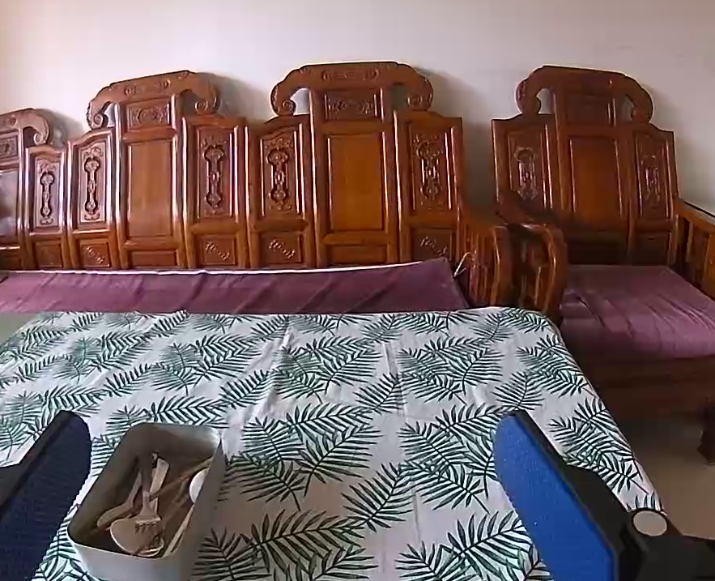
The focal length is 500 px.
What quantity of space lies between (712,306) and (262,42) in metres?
1.626

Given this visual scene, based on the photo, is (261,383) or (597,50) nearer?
(261,383)

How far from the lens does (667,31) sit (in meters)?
1.392

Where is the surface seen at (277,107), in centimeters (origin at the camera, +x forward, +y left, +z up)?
(154.3, 25.2, 59.9)

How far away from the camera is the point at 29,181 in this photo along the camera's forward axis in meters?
1.616

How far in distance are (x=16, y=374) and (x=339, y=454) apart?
604 millimetres

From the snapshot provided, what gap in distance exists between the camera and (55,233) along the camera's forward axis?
163.2 centimetres

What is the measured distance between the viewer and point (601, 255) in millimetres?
1535

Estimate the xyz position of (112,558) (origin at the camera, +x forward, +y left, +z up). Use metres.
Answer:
(0.369, 0.216, -0.250)

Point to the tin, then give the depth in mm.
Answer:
(150,514), 456 mm

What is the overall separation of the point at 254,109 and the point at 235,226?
1.332 ft

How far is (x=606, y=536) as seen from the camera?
7.3 cm

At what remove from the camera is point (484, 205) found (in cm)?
156.6

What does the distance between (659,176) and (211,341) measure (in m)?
1.544

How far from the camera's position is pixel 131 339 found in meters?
0.883

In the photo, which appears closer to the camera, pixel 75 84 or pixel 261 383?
pixel 261 383

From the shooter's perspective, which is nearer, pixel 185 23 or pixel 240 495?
pixel 240 495

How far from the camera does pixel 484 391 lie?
72.3cm
